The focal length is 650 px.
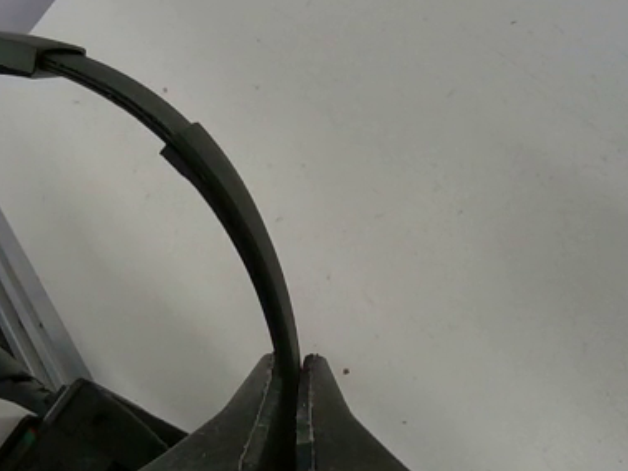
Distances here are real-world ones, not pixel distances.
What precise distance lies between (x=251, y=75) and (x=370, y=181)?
16.4 centimetres

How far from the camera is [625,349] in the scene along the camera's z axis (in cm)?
34.5

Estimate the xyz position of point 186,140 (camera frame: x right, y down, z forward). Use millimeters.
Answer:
(-23, -17, 120)

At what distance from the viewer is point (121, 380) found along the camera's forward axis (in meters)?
0.515

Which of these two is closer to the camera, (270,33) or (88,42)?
(270,33)

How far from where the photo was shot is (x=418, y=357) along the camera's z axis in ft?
1.314

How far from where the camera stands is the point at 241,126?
0.546 m

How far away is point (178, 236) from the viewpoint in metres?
0.538

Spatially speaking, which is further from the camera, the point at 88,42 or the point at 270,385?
the point at 88,42

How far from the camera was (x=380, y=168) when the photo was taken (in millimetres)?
464

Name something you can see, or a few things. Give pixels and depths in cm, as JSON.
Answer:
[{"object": "thin headband", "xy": [207, 171], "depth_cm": 12.1}]

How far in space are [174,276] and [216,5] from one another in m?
0.259

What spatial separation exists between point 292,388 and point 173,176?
468 mm

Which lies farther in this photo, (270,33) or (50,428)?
(270,33)

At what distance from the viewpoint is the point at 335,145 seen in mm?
491

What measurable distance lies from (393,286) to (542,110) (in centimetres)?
14.7

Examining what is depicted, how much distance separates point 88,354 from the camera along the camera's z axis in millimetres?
543

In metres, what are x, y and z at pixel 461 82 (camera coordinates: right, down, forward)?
(0.102, -0.105, 0.456)
